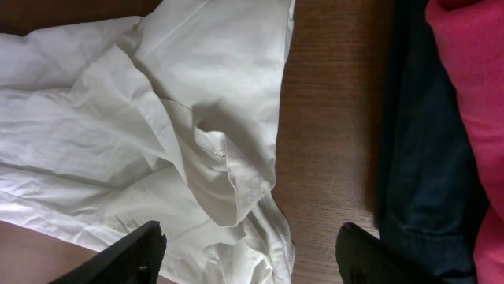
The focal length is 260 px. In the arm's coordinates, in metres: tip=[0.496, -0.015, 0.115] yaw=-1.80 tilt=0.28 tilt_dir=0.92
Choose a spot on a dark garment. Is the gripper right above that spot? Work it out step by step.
Dark garment: at (433, 202)
Spot straight below the gripper: (288, 138)
Gap right in the picture ≈ 0.086 m
Gap up in the picture ≈ -0.011 m
Picture right, in the arm's axes = (cos(yaw), sin(yaw)) = (cos(-1.80), sin(-1.80)) = (-0.227, -0.974)
Picture up, in the arm's axes = (-sin(yaw), cos(yaw)) = (0.974, -0.227)
Move = gap right × picture right + gap up × picture up = 0.086 × (-0.227, -0.974) + (-0.011) × (0.974, -0.227) = (-0.030, -0.081) m
New position = tip + move = (0.496, -0.015) + (-0.030, -0.081) = (0.466, -0.096) m
Length of the move = √((-0.030)² + (-0.081)²) = 0.086 m
Lined up (within 0.02 m)? 0.086 ≥ 0.02, so no
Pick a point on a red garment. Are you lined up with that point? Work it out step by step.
Red garment: at (466, 20)
Spot straight below the gripper: (288, 138)
Gap right in the picture ≈ 0.068 m
Gap up in the picture ≈ 0.075 m
Picture right, in the arm's axes = (cos(yaw), sin(yaw)) = (cos(-1.80), sin(-1.80)) = (-0.227, -0.974)
Picture up, in the arm's axes = (-sin(yaw), cos(yaw)) = (0.974, -0.227)
Move = gap right × picture right + gap up × picture up = 0.068 × (-0.227, -0.974) + 0.075 × (0.974, -0.227) = (0.058, -0.083) m
New position = tip + move = (0.496, -0.015) + (0.058, -0.083) = (0.554, -0.098) m
Length of the move = √(0.058² + (-0.083)²) = 0.101 m
Lined up (within 0.02 m)? 0.101 ≥ 0.02, so no
